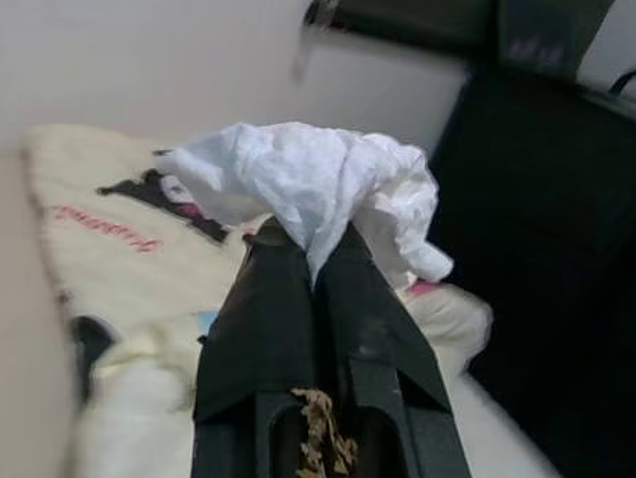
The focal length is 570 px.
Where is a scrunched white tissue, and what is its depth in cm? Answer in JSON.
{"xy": [313, 177], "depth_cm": 9.4}
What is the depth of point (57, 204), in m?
0.78
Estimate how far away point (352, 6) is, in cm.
109.1
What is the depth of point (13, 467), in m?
0.48
